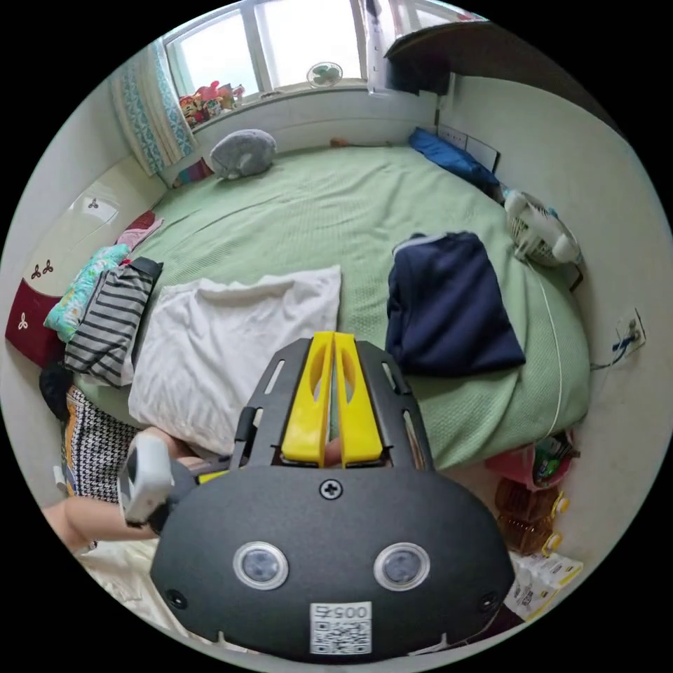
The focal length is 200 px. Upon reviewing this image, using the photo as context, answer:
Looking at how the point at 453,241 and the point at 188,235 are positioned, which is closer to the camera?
the point at 453,241

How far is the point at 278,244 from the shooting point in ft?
1.64

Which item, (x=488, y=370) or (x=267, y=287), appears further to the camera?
(x=267, y=287)

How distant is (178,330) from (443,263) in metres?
0.67

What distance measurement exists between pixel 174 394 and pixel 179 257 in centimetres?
55.3

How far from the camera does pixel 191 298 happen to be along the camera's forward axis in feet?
1.52

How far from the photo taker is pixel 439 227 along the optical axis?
47.8cm

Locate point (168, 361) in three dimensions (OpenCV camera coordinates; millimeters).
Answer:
(-438, 54, 386)

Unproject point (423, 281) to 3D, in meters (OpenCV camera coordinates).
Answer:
(0.156, -0.110, 0.338)

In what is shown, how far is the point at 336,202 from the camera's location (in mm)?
568

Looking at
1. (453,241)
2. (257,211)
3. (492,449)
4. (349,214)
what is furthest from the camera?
(257,211)

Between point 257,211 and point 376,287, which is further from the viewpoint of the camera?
point 257,211

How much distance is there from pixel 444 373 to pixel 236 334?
409mm

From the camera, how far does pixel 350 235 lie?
18.54 inches

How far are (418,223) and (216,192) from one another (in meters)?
1.19

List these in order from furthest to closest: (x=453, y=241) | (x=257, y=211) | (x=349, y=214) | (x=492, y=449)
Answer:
(x=257, y=211) → (x=349, y=214) → (x=453, y=241) → (x=492, y=449)

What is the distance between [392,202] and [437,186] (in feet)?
0.95

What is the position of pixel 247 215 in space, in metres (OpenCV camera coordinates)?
(-0.354, -0.481, 0.618)

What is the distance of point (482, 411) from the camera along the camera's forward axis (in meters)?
0.29

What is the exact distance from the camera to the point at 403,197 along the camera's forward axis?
0.57 m

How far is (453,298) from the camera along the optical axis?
33.5 cm

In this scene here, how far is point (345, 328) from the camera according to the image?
0.37m

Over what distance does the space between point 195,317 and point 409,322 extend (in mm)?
505
